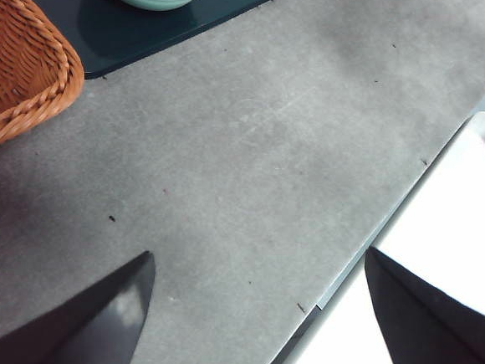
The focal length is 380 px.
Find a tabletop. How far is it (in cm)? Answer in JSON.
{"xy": [263, 152], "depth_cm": 34.6}
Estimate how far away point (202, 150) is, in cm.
32.5
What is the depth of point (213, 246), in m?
0.295
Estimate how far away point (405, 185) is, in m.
0.389
